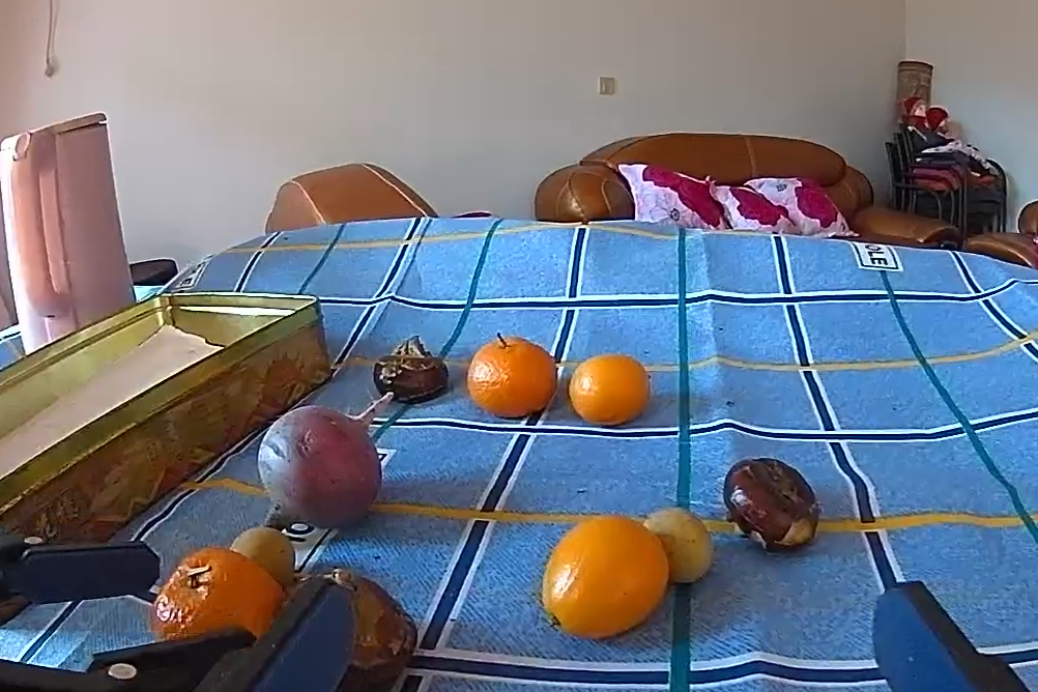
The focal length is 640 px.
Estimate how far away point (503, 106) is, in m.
2.587
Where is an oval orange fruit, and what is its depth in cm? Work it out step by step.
Pixel: (605, 570)
Opposite edges: (558, 624), (650, 532)
Apparent size = sqrt((650 - 558)^2 + (624 - 532)^2) = 130 px
Real size: about 3.9 cm
Distance from the camera = focal length * real size / apparent size = 640 * 3.9 / 130 = 19.2 cm
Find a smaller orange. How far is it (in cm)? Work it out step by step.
Pixel: (611, 383)
Opposite edges: (569, 390), (650, 390)
Apparent size = 650 - 569 = 81 px
Real size: about 4.0 cm
Distance from the camera = focal length * real size / apparent size = 640 * 4.0 / 81 = 31.6 cm
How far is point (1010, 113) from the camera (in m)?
3.199
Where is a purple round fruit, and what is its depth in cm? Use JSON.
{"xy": [318, 458], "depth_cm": 21.7}
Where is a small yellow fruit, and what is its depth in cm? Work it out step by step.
Pixel: (681, 532)
Opposite edges: (667, 509), (700, 578)
Apparent size = sqrt((700 - 667)^2 + (578 - 509)^2) = 76 px
Real size: about 2.6 cm
Distance from the camera = focal length * real size / apparent size = 640 * 2.6 / 76 = 21.9 cm
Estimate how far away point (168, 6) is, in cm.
165.8
